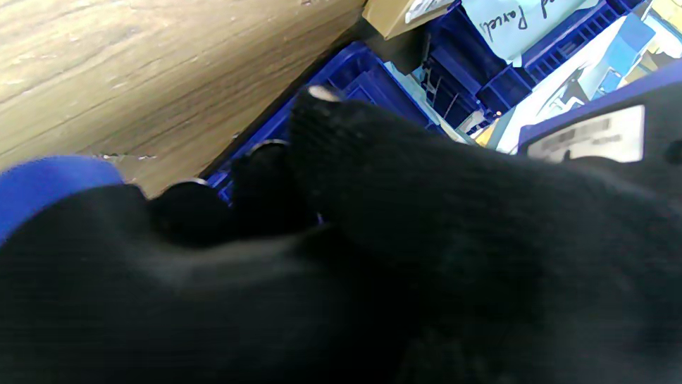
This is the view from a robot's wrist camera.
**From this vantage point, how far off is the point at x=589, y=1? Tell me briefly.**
Relative to the camera, the point at x=589, y=1 sits at a depth of 38.9 centimeters.

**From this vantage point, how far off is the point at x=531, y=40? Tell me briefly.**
Relative to the camera, the point at x=531, y=40 sits at a depth of 40.5 centimeters.

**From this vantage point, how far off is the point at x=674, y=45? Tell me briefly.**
Relative to the camera, the point at x=674, y=45 sits at a depth of 80.9 centimeters.

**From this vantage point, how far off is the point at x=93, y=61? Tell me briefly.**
Relative to the camera, the point at x=93, y=61 sits at a depth of 16.7 centimeters.

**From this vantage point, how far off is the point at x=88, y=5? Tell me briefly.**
Relative to the camera, the point at x=88, y=5 sits at a depth of 14.2 centimeters.

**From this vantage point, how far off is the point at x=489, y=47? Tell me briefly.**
Relative to the camera, the point at x=489, y=47 sits at a depth of 40.3 centimeters.

